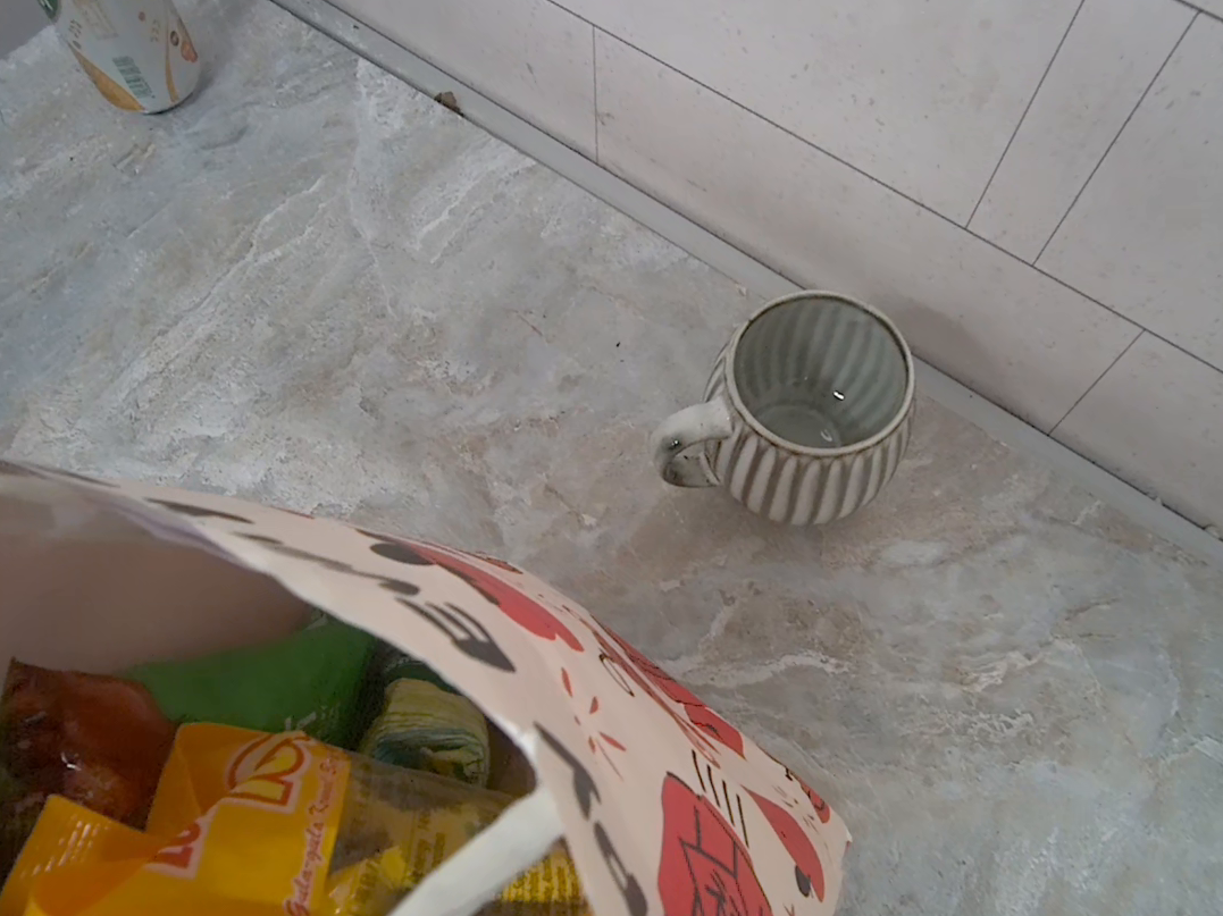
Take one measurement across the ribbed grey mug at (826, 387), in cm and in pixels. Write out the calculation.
True span: about 10.8 cm
Edges: (735, 499), (884, 317)
Span in pixels = sqrt((884 - 735)^2 + (499 - 317)^2) = 235 px
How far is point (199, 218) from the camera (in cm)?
47.1
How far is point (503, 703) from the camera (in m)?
0.093
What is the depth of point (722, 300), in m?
0.457
